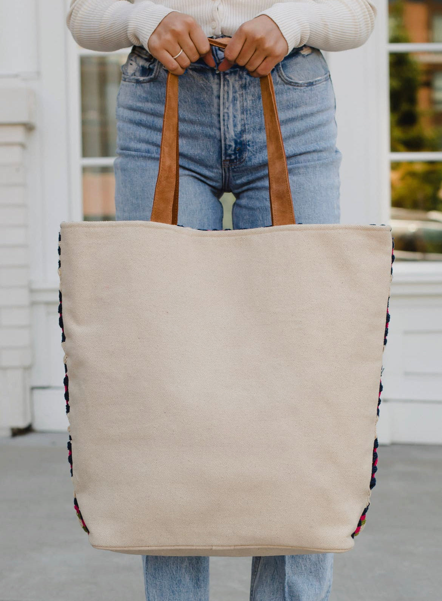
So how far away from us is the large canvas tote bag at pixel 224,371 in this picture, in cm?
133
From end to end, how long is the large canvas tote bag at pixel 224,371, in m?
0.67
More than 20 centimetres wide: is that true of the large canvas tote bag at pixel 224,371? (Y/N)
Y
